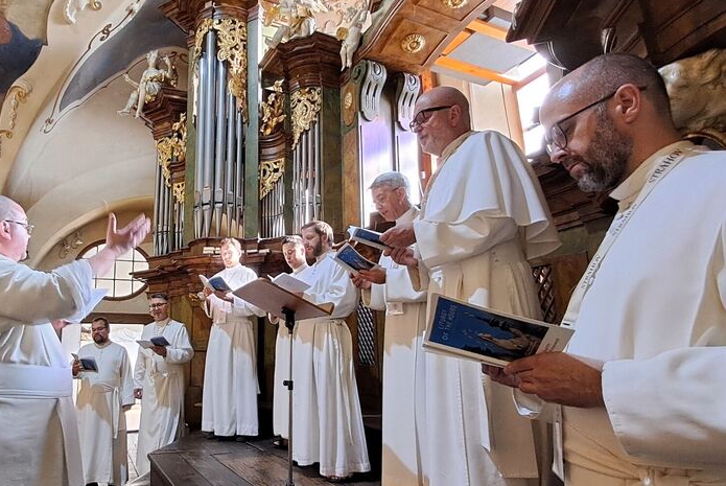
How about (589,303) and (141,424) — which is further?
(141,424)

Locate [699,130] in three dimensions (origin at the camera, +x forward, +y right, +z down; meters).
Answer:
(1.60, 0.92, -0.31)

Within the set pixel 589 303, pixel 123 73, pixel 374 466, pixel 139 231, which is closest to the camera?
pixel 589 303

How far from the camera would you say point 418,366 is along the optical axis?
2752mm

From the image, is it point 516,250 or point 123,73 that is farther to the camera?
point 123,73

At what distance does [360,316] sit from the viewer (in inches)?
201

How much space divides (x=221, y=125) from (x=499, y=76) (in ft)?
11.3

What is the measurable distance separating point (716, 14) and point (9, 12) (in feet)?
32.2

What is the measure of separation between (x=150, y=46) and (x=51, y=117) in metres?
2.14

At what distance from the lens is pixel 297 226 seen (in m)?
6.25

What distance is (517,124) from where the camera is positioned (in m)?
6.98

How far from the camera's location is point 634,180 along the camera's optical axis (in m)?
1.32

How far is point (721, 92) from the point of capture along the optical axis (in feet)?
5.07

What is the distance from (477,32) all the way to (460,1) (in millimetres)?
1207

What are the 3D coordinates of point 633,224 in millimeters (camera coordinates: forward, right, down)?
(1233, 577, -39)

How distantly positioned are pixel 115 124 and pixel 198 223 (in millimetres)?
6026

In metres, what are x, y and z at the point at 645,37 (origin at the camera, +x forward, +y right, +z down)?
(1.74, 0.84, -0.62)

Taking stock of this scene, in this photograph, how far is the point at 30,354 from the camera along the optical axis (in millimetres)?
2430

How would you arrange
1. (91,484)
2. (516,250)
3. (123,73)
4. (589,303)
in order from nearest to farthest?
(589,303) → (516,250) → (91,484) → (123,73)

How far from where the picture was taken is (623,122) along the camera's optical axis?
4.36 ft

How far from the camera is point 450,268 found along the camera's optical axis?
7.02 ft

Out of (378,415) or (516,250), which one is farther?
(378,415)

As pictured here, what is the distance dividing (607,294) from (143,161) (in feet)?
40.1
